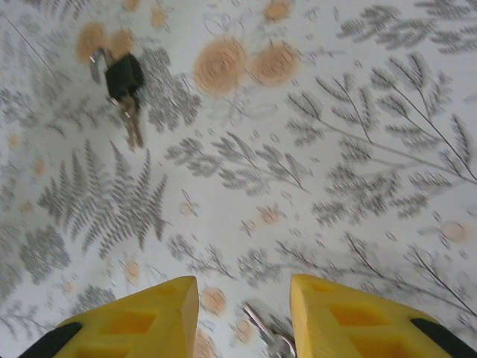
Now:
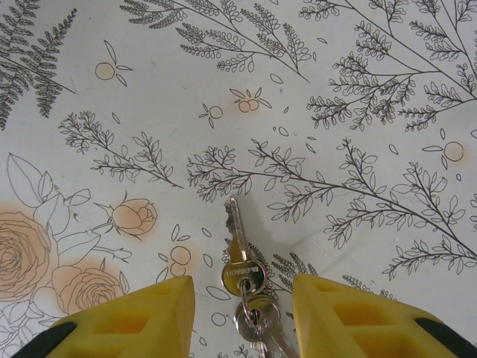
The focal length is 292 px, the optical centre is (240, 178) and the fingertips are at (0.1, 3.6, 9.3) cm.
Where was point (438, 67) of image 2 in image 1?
[419, 158]
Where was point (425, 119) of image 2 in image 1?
[416, 206]
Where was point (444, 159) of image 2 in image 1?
[444, 239]
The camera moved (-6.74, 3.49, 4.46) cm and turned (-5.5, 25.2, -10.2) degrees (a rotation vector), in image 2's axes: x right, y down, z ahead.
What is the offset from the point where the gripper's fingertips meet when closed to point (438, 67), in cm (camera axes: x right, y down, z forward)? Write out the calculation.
In image 1: (419, 158)
Lens distortion: small
Corrected for the turn = (419, 158) rotated by (5.5, -25.2, 10.2) degrees = (276, 151)
Shift in x = 276 - 438 = -162 px
Pixels from centre = 276 - 240 = 36 px
Depth = (focal length · move right - pixels from centre · move ahead) / shift = (292 · (-6.74) - 36 · 4.46) / (-162) = (-1968.08 - 160.56) / (-162) = -2128.64 / (-162) = 13.1 cm
Right of the camera ≈ 9.0 cm
Down from the camera ≈ -5.1 cm
From the fingertips = (right, down, depth) - fingertips = (9.0, -5.1, 13.1) - (0.1, 3.6, 9.3) = (8.9, -8.7, 3.8) cm
Between the fingers? no
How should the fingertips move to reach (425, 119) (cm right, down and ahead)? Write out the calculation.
In image 1: (416, 206)
Lens distortion: small
Corrected for the turn = (416, 206) rotated by (5.5, -25.2, 10.2) degrees = (266, 192)
Shift in x = 266 - 425 = -159 px
Pixels from centre = 266 - 240 = 26 px
Depth = (focal length · move right - pixels from centre · move ahead) / shift = (292 · (-6.74) - 26 · 4.46) / (-159) = (-1968.08 - 115.96) / (-159) = -2084.04 / (-159) = 13.1 cm
Right of the camera = (x - centre x) · depth / focal length = (425 - 240) · 13.1 / 292 = 8.3 cm
Down from the camera = (y - centre y) · depth / focal length = (119 - 178) · 13.1 / 292 = -2.6 cm
From the fingertips = (right, down, depth) - fingertips = (8.3, -2.6, 13.1) - (0.1, 3.6, 9.3) = (8.2, -6.2, 3.8) cm
Between the fingers? no
